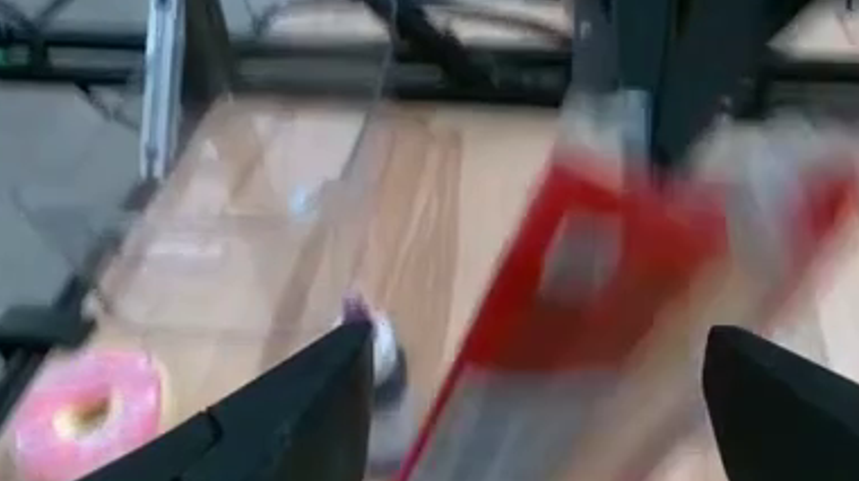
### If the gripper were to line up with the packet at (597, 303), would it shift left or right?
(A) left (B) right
B

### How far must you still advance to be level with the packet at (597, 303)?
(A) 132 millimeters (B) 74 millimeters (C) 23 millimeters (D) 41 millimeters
C

